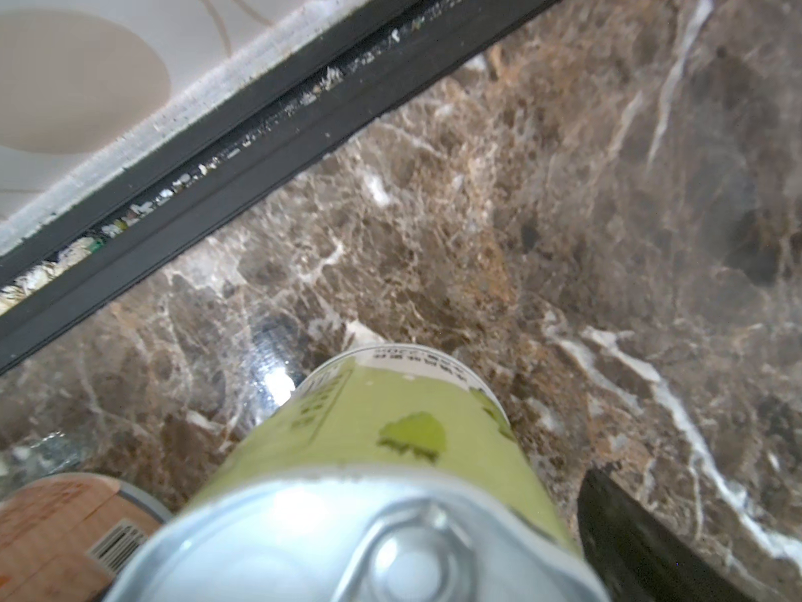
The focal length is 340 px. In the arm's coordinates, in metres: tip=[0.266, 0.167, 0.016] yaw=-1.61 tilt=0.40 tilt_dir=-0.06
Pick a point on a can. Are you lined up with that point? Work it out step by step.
Can: pixel (51, 544)
Spot straight below the gripper: (412, 475)
Offset right in the picture ≈ -0.090 m
Offset up in the picture ≈ -0.005 m
Picture right, in the arm's axes = (cos(yaw), sin(yaw)) = (cos(-1.61), sin(-1.61)) = (-0.039, -0.999)
Picture up, in the arm's axes = (-sin(yaw), cos(yaw)) = (0.999, -0.039)
Move = offset right · picture right + offset up · picture up = -0.090 · (-0.039, -0.999) + (-0.005) · (0.999, -0.039) = (-0.001, 0.090) m
Target = tip + move = (0.266, 0.167) + (-0.001, 0.090) = (0.265, 0.257) m
Length of the move = √((-0.001)² + 0.090²) = 0.090 m
Lined up (within 0.02 m)? 0.090 ≥ 0.02, so no
